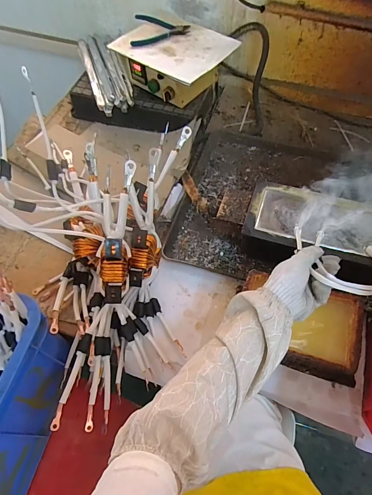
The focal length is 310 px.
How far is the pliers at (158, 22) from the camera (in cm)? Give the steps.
Edges: (134, 17), (190, 27)
Physical size across the view ≈ 13.7 cm
Apparent size = sqrt((190 - 134)^2 + (27 - 17)^2) = 57 px
Depth = focal length * physical size / apparent size = 310 * 13.7 / 57 = 74.5 cm
